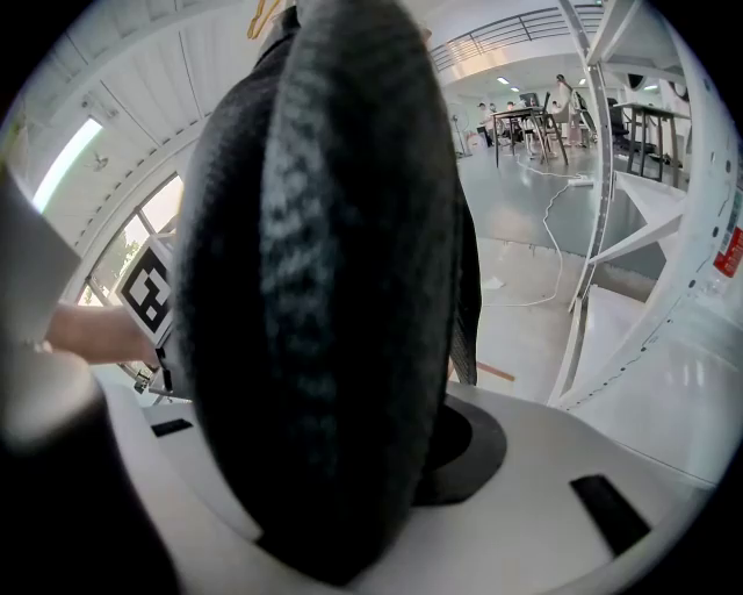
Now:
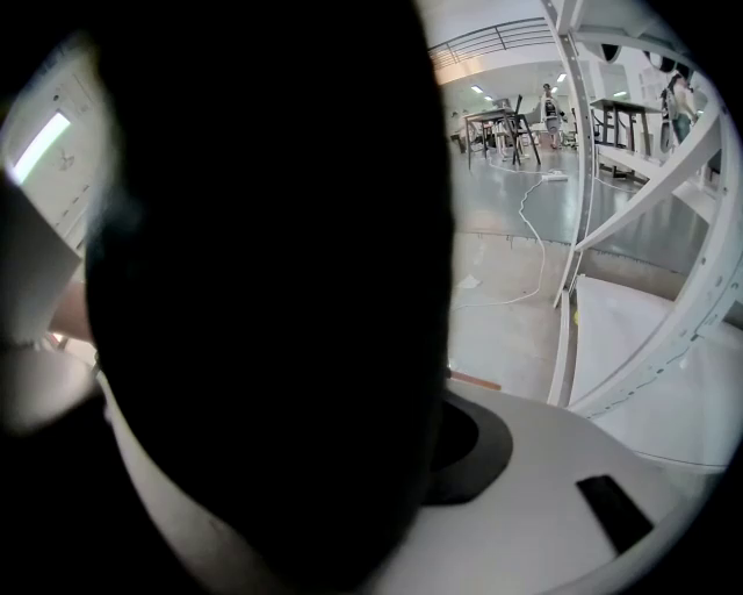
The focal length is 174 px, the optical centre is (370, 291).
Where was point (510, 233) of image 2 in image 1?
[532, 241]
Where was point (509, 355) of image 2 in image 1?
[524, 351]
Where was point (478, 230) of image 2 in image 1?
[503, 236]
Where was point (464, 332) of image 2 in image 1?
[487, 329]
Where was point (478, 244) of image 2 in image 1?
[503, 249]
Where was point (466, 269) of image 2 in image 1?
[490, 271]
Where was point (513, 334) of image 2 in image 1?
[530, 333]
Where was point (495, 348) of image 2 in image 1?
[512, 344]
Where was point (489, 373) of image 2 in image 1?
[505, 366]
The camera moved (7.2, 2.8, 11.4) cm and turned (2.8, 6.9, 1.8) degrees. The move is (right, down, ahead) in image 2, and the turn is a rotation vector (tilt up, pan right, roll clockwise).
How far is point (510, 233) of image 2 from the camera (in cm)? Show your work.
Same point in image 1: (532, 241)
Lens distortion: too large to triangulate
Estimated depth ≈ 63.5 cm
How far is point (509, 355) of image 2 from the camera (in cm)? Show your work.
Same point in image 1: (524, 351)
Lens distortion: too large to triangulate
Estimated depth ≈ 54.7 cm
